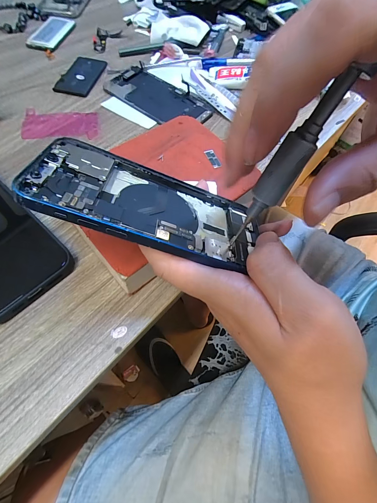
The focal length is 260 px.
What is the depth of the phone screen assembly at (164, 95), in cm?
34.0
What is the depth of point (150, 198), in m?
0.158
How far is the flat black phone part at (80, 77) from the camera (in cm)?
35.7
